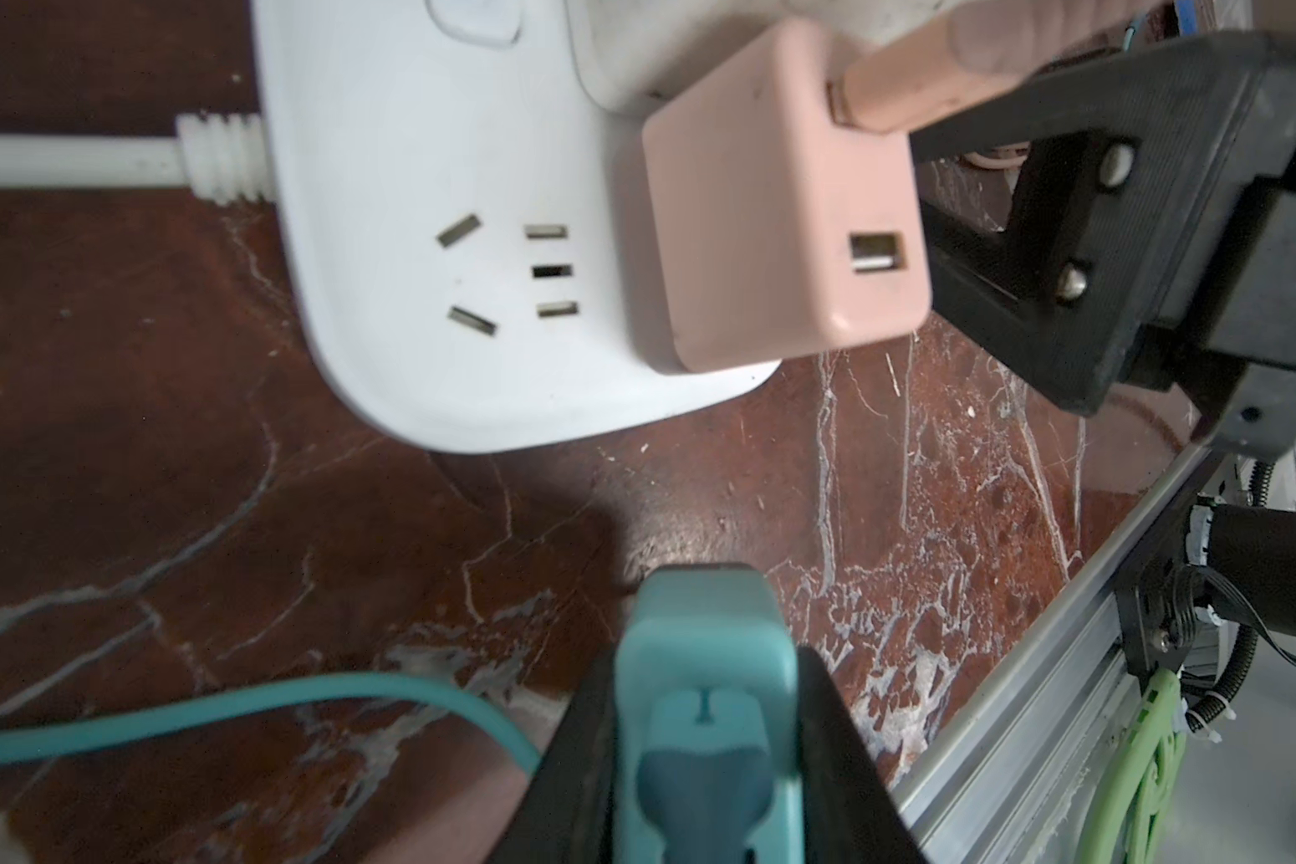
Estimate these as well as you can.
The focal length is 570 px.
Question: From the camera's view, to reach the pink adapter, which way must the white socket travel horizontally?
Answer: Right

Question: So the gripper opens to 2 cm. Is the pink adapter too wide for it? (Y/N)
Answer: Y

